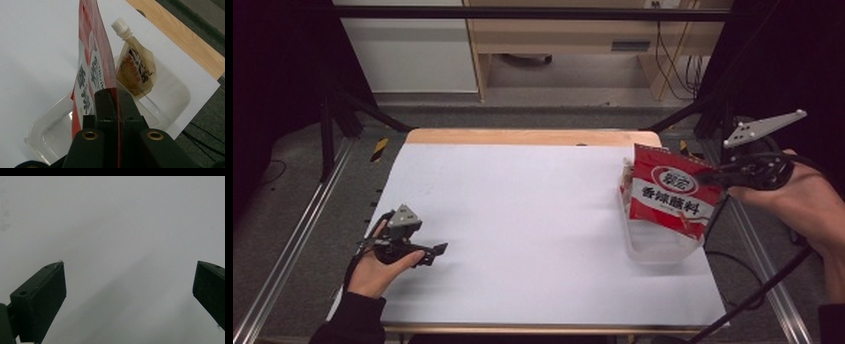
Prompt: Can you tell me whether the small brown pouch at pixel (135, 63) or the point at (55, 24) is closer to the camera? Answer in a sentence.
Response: Of the small brown pouch at pixel (135, 63) and the point at (55, 24), nearest the camera position is the small brown pouch at pixel (135, 63).

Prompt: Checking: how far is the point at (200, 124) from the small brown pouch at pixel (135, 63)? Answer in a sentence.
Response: Going straight from the point at (200, 124) to the small brown pouch at pixel (135, 63) covers 984 millimeters.

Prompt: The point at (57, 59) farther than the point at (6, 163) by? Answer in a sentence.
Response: The range offset of the point at (57, 59) beyond the point at (6, 163) is 95 millimeters.

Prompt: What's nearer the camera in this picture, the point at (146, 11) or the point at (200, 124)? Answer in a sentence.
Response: Weighing the point at (146, 11) against the point at (200, 124) for camera distance, the nearer is the point at (146, 11).

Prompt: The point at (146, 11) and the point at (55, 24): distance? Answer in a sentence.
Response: The estimated distance from the point at (55, 24) to the point at (146, 11) is 243 millimeters.

